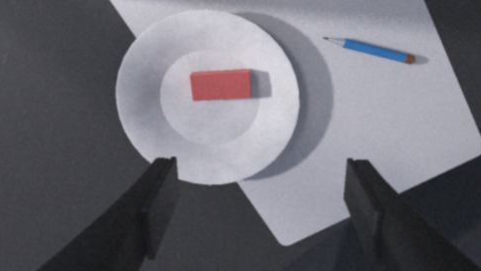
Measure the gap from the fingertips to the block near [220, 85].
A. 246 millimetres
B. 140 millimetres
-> A
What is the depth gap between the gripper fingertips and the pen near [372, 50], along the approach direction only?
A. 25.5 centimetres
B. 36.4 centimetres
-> A
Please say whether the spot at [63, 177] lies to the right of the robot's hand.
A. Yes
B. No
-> B
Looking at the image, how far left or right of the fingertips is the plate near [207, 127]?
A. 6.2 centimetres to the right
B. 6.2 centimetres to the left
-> B
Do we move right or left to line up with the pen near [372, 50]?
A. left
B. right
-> B
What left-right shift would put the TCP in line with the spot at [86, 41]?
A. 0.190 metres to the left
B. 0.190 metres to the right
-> A
